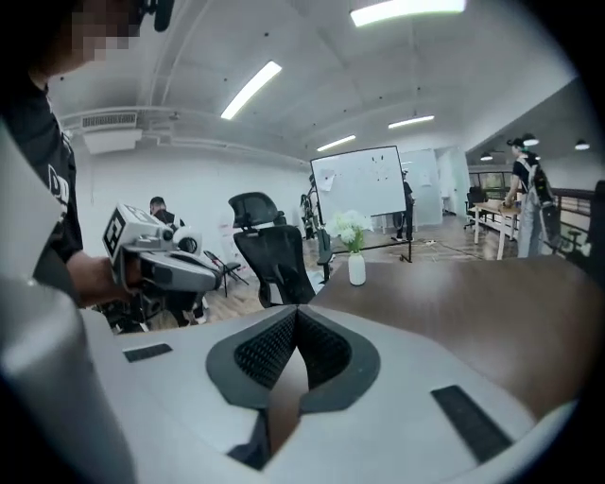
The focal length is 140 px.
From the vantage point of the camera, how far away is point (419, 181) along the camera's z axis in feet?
11.648

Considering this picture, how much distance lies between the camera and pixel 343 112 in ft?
10.893

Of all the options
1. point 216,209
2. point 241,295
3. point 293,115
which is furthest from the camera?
point 293,115

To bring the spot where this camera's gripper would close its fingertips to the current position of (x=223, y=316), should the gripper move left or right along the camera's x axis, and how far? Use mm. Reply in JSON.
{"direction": "left", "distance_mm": 1011}

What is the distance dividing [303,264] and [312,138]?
521.4 cm

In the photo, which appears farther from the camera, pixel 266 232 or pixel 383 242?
pixel 383 242

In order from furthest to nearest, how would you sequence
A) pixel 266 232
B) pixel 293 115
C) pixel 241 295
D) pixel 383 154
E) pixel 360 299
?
1. pixel 293 115
2. pixel 241 295
3. pixel 383 154
4. pixel 266 232
5. pixel 360 299

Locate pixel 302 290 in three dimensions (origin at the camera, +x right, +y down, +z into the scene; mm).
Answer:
(12, 368, 951)

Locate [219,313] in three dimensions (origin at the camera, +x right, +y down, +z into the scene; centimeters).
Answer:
(-111.5, 105.0, 168.4)

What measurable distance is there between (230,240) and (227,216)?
0.567 metres

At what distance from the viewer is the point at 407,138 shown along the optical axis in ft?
10.936

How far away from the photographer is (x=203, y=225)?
2.614 meters

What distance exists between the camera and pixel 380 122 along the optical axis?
11.318 ft

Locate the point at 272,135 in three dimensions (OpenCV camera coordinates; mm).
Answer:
(-821, -3042, 3674)

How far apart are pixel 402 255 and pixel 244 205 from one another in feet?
8.295

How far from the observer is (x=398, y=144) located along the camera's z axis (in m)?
3.545

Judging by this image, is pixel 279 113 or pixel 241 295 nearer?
pixel 241 295

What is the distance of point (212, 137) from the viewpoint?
2.452 metres

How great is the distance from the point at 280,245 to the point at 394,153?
1.962 metres

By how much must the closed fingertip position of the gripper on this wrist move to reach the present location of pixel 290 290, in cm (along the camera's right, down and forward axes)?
(-6.0, 31.5, 84.4)

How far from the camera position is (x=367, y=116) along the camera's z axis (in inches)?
128.70

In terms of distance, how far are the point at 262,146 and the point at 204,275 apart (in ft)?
13.983

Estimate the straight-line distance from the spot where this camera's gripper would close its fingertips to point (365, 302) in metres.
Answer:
0.398

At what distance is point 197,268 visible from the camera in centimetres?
14.3

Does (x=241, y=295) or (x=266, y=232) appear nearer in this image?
(x=266, y=232)

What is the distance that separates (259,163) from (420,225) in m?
5.330

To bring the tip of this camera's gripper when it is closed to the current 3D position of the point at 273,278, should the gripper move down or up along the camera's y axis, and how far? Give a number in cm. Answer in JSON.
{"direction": "down", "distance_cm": 22.2}
